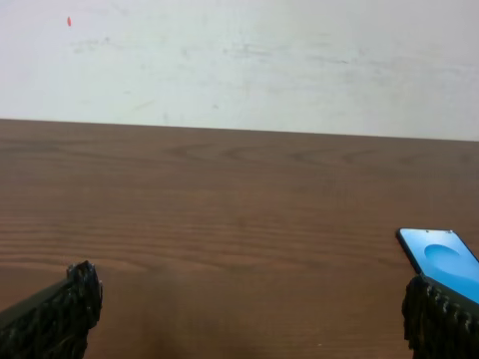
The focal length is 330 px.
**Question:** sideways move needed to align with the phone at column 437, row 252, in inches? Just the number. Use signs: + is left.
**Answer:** -8.2

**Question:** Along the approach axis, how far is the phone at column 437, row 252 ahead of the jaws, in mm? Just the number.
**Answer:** 219

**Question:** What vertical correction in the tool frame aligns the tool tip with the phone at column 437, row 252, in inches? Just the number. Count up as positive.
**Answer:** -6.3

